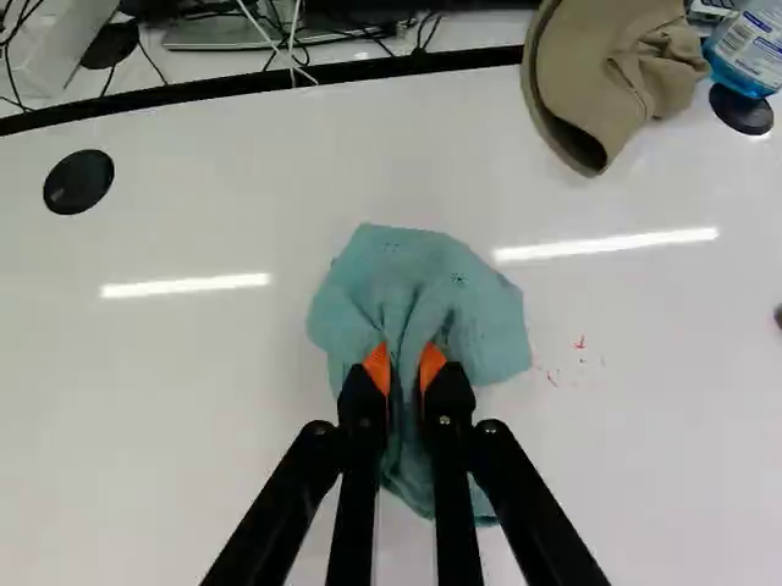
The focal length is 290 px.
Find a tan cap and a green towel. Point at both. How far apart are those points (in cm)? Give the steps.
Tan cap: pixel (609, 66), depth: about 33.5 cm
Green towel: pixel (403, 287), depth: about 17.6 cm
Difference in the image plane: about 36.1 cm
Depth difference = 33.5 - 17.6 = 15.9 cm
Total distance = sqrt(difference in the image plane^2 + depth difference^2) = sqrt(36.1^2 + 15.9^2) = 39.4 cm
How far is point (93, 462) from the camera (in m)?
0.255
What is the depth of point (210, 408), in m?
0.268
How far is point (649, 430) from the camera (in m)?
0.263
